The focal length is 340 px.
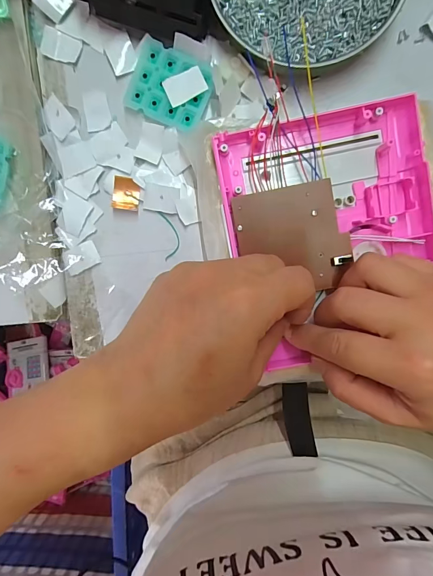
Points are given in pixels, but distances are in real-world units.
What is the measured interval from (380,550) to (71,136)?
12.92 inches

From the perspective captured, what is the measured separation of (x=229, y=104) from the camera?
0.838ft

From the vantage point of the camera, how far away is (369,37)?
23.6 cm

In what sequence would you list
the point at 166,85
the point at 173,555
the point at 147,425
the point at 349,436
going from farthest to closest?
the point at 349,436 > the point at 166,85 > the point at 173,555 > the point at 147,425

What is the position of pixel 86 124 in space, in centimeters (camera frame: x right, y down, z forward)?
(-10.1, -12.8, 26.7)

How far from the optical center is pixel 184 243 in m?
0.276

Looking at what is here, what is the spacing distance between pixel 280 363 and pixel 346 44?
0.746 ft

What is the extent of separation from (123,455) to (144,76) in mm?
257

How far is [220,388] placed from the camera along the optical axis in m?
0.160

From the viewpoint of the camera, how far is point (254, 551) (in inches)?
7.37

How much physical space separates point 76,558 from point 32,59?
63.5 centimetres

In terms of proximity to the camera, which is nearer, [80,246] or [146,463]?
[80,246]

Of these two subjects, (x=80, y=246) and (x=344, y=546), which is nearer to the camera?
(x=344, y=546)

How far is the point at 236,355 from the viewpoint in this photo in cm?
15.8

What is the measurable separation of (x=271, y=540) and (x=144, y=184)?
0.251 meters

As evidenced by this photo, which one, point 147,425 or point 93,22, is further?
point 93,22

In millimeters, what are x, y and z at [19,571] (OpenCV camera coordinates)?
(-280, 403, 486)

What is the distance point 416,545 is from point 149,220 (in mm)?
261

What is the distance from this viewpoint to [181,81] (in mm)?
253

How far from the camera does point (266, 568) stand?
0.574 ft

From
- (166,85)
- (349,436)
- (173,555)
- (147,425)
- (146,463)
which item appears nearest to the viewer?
(147,425)

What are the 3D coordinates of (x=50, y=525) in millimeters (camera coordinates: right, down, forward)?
(-274, 392, 564)

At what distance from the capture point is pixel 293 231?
23.4 centimetres
